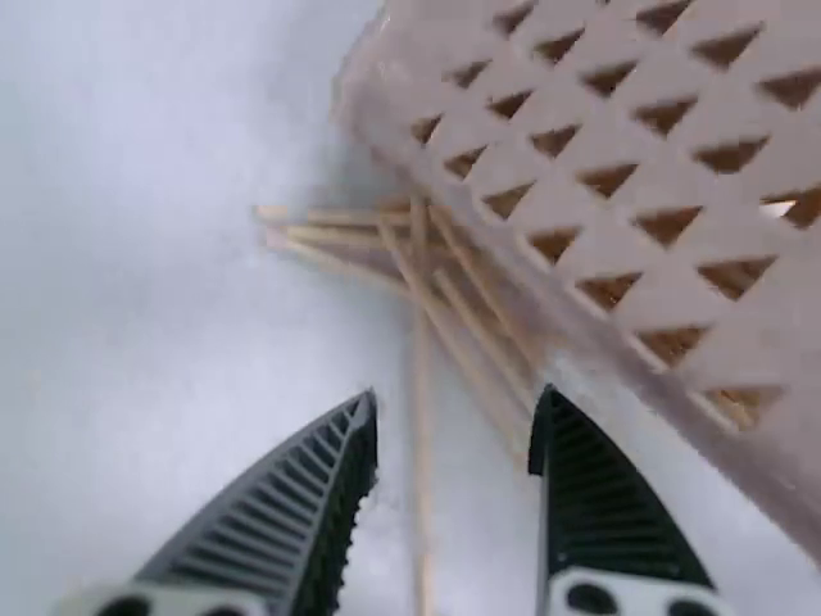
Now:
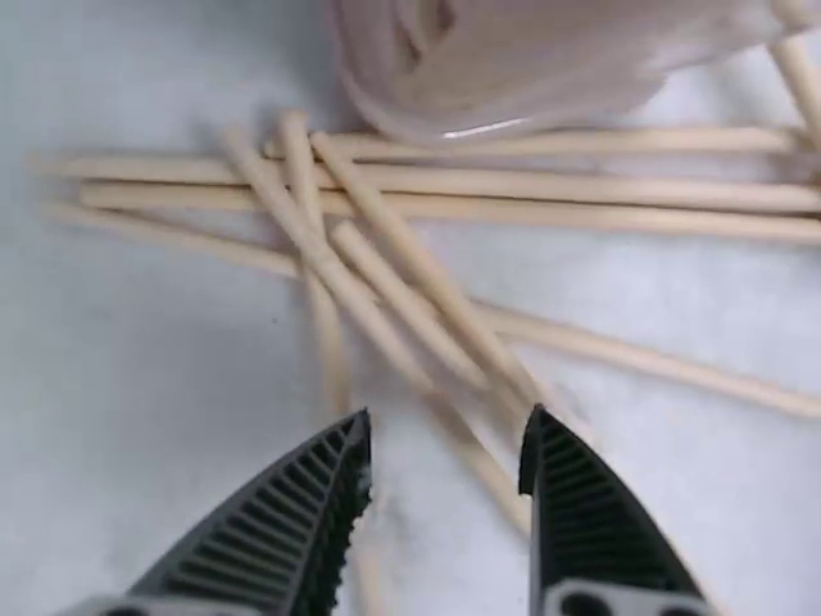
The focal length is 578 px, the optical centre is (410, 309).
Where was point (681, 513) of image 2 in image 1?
hidden
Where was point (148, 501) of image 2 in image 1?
hidden
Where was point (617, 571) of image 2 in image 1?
on the gripper
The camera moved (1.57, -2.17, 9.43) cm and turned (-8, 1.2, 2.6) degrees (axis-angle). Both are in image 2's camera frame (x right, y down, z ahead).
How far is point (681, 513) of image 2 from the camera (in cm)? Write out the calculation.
Match in image 1: hidden, so can't triangulate
Depth by eye ≈ 14.9 cm
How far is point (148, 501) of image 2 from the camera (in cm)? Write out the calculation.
Match in image 1: hidden, so can't triangulate
Depth by eye ≈ 15.5 cm
